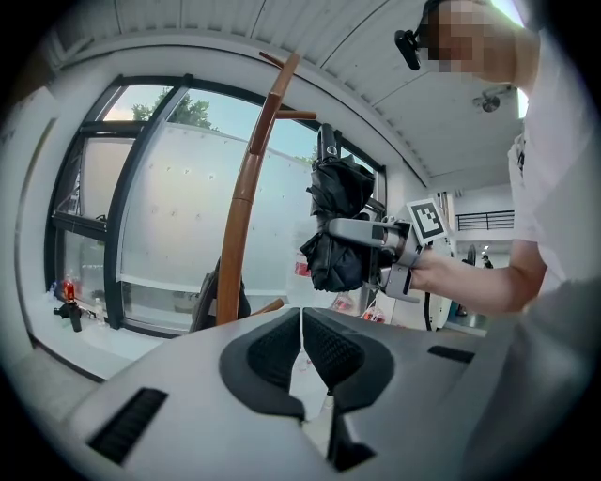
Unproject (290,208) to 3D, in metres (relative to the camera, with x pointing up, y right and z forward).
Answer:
(0.272, -0.089, 1.203)

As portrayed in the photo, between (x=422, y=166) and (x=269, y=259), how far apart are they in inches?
108.17

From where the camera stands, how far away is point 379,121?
1.189 metres

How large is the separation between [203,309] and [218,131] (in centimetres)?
134.8

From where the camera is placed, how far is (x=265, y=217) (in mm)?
1097

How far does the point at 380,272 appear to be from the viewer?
193 mm

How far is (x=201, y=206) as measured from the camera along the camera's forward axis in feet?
2.853

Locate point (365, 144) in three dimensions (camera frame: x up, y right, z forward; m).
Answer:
(1.215, 0.824, 1.513)

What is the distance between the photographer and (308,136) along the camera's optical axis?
4.358 feet

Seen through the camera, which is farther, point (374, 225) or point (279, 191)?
point (279, 191)

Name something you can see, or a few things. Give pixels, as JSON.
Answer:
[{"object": "tall frosted glass windows", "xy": [177, 207]}]

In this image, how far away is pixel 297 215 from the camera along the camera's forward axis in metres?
1.232

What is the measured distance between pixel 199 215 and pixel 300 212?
0.802m

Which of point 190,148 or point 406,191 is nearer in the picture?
point 190,148

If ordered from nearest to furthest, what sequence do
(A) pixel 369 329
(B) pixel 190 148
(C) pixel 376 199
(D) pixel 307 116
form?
(A) pixel 369 329 < (D) pixel 307 116 < (B) pixel 190 148 < (C) pixel 376 199

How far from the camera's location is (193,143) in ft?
2.684

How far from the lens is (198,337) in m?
0.059

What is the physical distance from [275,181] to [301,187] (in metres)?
0.254
